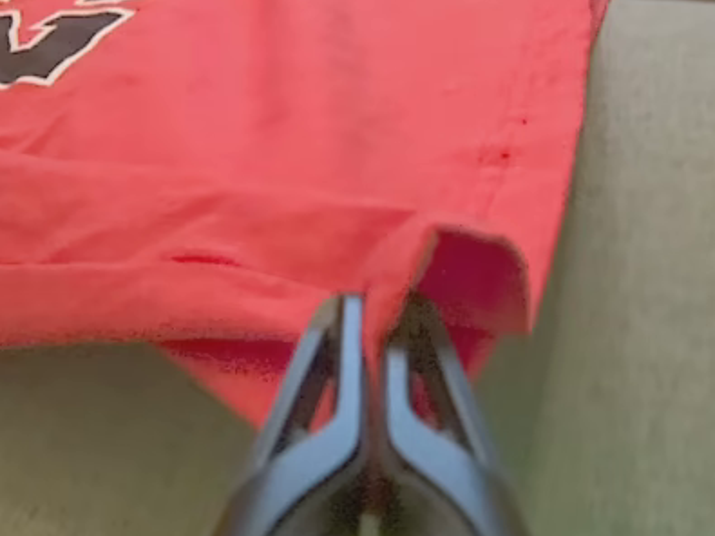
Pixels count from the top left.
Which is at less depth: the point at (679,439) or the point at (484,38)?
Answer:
the point at (679,439)
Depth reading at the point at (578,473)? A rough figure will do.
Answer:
about 15cm
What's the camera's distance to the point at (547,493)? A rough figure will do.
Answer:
about 15cm
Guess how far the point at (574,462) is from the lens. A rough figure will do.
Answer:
about 15cm
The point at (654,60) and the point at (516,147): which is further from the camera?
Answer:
the point at (654,60)
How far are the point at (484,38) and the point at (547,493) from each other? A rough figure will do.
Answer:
about 12cm
